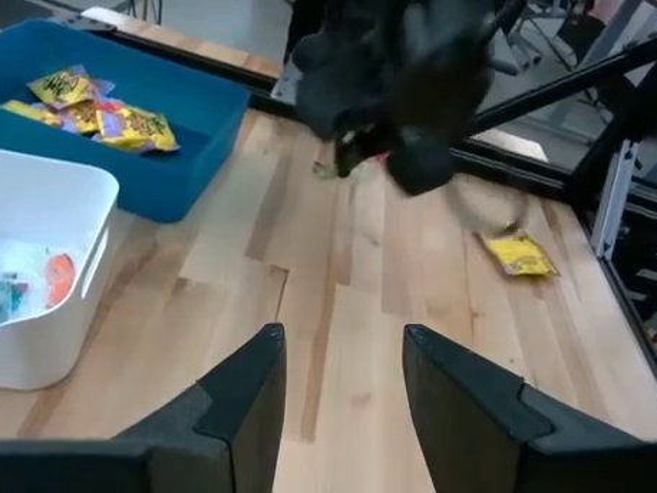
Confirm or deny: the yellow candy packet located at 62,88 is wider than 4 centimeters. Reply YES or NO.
YES

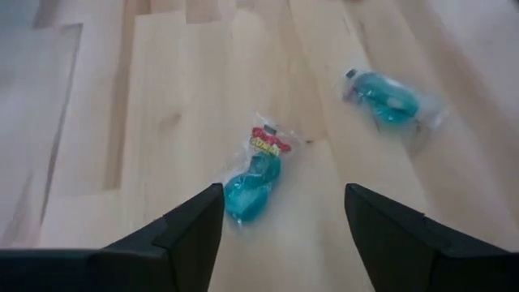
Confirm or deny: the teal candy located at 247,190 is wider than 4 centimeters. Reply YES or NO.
NO

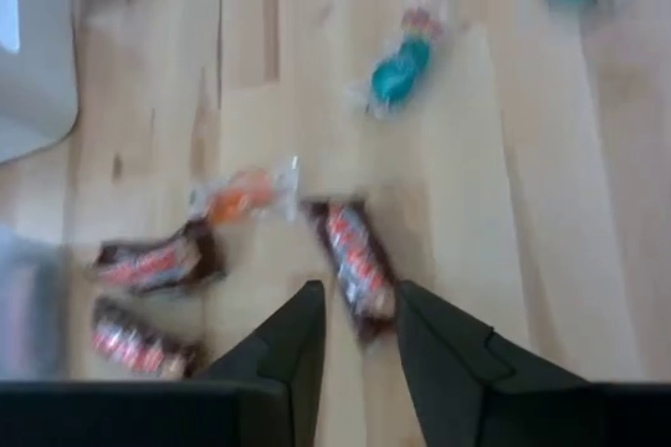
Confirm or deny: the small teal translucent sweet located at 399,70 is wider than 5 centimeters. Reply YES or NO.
NO

